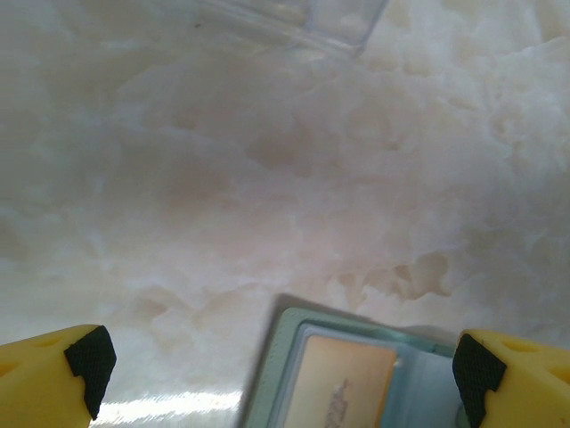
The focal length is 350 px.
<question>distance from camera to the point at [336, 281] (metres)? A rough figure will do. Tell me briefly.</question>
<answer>The range from the camera to the point at [336, 281] is 0.18 m.</answer>
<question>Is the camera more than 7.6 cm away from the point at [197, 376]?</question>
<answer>yep</answer>
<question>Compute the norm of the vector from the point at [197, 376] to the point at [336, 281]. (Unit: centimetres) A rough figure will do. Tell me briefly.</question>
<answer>Between the point at [197, 376] and the point at [336, 281], the distance is 8 cm.</answer>
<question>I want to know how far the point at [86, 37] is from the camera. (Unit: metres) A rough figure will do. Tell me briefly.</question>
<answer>The point at [86, 37] appears at a camera distance of 0.13 m.</answer>
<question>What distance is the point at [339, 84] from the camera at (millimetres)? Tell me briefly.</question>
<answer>The camera sees the point at [339, 84] at a depth of 177 mm.</answer>
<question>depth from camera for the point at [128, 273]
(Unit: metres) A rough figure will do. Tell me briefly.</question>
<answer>The point at [128, 273] appears at a camera distance of 0.14 m.</answer>
